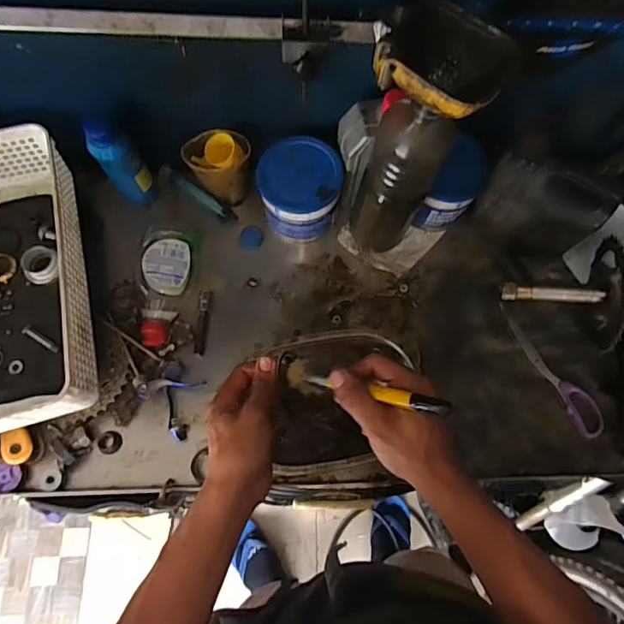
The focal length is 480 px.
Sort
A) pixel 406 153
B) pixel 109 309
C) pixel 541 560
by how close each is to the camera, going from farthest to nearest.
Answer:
pixel 109 309 > pixel 406 153 > pixel 541 560

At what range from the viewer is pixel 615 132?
1.963 ft

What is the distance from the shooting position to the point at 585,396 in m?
0.579

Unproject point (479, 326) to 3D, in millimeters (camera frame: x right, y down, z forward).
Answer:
(215, 18, 605)

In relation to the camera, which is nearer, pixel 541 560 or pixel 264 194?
pixel 541 560

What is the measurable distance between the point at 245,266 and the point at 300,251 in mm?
76

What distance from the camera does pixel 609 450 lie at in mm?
563

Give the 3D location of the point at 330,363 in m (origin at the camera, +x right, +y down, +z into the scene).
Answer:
(0.024, 0.062, 0.584)

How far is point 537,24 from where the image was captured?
41.4cm

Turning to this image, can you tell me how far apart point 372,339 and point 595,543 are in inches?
31.04

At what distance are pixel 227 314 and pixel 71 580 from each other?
1.099m

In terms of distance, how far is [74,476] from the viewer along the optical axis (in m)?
0.570

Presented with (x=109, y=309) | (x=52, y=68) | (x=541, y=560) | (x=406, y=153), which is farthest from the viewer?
(x=109, y=309)

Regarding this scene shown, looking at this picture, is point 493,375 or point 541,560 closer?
point 541,560

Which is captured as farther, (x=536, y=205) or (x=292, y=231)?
(x=292, y=231)

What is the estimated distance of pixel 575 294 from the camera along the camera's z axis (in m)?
0.563

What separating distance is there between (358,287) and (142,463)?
337 mm

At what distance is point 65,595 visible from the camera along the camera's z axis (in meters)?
1.295

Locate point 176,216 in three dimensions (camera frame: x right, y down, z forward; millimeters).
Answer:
(-184, -132, 666)

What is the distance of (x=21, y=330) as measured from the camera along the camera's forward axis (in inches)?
22.15

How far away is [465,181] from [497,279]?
0.136 meters

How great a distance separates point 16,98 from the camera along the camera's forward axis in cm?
54.8

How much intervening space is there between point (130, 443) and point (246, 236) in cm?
29.7
